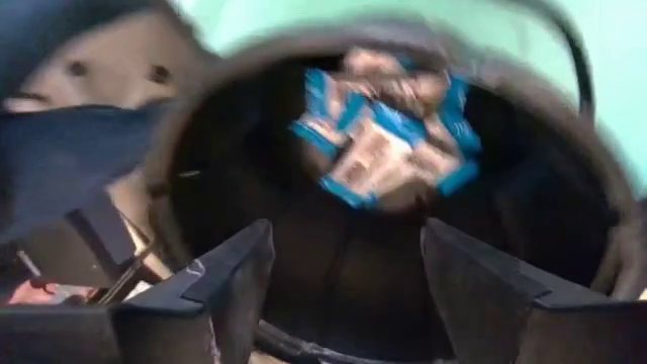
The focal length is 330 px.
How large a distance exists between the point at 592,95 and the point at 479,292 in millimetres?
188

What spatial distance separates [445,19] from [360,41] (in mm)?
131

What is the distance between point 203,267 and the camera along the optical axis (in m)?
0.071

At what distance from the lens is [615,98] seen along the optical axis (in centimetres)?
19.1

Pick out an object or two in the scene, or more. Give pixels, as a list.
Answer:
- round black plastic bucket [526, 254]

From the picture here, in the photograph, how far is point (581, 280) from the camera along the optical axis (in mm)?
129

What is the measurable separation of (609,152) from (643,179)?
0.162 meters

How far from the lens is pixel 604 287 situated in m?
0.121

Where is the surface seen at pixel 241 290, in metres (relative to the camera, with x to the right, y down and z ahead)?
(-0.018, 0.025, 0.074)

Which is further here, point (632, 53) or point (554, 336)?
point (632, 53)

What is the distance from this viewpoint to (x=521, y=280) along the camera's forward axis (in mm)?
66

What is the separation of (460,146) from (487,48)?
6.4 centimetres

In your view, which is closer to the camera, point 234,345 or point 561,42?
point 234,345

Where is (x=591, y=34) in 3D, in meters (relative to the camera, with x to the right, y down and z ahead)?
(0.148, -0.080, 0.179)

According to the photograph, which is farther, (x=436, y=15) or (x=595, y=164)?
(x=436, y=15)

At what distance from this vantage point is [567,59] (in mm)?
188

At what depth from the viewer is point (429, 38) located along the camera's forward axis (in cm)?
9.0

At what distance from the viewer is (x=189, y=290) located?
62mm
